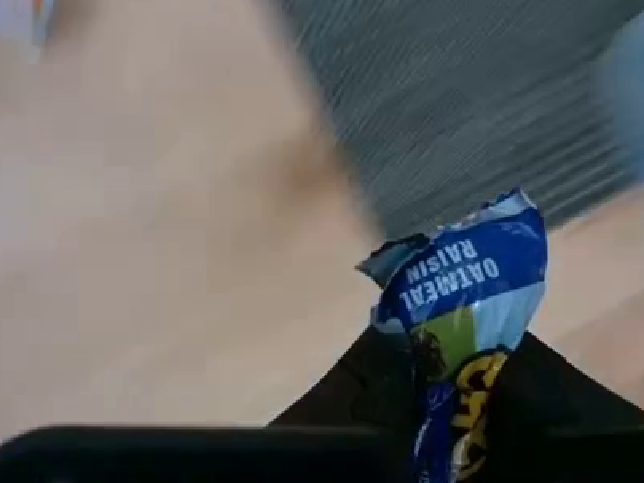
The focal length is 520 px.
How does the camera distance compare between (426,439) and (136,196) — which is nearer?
(426,439)

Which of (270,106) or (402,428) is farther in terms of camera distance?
(270,106)

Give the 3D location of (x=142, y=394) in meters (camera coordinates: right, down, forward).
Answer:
(-0.068, 0.058, 0.203)

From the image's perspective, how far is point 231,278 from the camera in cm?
19.4

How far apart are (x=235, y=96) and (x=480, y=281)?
129 millimetres

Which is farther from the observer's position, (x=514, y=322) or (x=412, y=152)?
(x=412, y=152)

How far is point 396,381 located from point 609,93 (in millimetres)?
181

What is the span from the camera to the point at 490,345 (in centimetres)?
7.1

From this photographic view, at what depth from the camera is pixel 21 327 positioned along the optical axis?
0.189 metres

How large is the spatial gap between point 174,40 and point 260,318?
0.336ft

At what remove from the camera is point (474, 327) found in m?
0.071

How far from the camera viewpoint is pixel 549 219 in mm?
204

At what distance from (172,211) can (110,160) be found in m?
0.026

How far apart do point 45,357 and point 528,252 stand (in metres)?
0.181

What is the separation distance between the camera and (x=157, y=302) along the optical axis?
0.634 feet

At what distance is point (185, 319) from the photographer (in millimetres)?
197

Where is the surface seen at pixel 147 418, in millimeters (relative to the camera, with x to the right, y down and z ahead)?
(-67, 68, 206)

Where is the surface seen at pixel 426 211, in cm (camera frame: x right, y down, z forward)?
(4.1, -1.2, 19.7)

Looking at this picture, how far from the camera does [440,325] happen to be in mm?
72

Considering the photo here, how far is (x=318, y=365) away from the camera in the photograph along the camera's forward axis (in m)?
0.209

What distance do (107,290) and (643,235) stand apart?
0.716 feet
